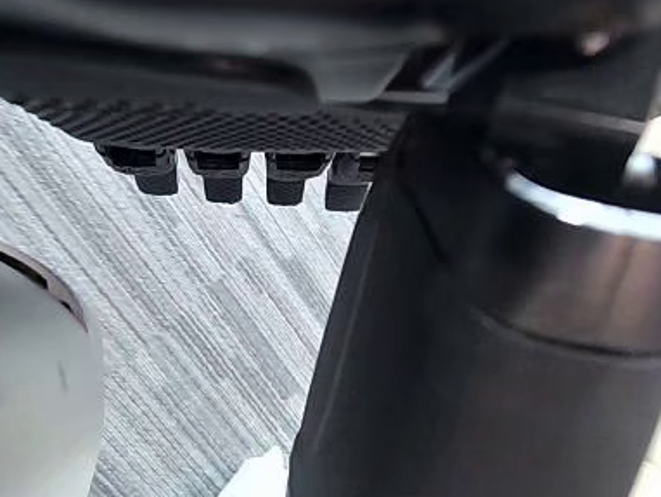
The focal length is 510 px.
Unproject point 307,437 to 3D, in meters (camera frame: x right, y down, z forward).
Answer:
(-0.004, 0.027, 0.074)

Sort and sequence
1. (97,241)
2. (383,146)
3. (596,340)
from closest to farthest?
(596,340) → (383,146) → (97,241)

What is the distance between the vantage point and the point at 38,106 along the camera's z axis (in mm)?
67

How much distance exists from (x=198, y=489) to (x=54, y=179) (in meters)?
0.413

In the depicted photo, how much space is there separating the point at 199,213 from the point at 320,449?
0.610 metres

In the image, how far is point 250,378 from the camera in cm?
68.1

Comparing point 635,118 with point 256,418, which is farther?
point 256,418

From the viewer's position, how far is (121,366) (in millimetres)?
575

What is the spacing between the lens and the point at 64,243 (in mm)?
543

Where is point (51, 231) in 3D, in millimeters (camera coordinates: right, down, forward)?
(-307, -19, 534)

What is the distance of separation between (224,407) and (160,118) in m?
0.631

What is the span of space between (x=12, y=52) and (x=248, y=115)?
0.027m

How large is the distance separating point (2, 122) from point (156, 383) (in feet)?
1.109

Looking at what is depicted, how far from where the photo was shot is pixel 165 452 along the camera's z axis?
60.0 cm

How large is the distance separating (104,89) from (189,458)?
64.7 centimetres

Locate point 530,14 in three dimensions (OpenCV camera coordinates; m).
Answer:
(0.017, -0.020, 0.047)

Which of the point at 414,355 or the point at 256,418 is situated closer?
the point at 414,355

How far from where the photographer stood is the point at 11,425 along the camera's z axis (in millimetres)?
153

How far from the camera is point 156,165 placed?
0.120 meters

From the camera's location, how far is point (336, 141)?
78 millimetres

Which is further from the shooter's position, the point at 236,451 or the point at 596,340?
the point at 236,451

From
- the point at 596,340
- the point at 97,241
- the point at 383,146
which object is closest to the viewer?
the point at 596,340

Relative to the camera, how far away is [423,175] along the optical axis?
0.181ft
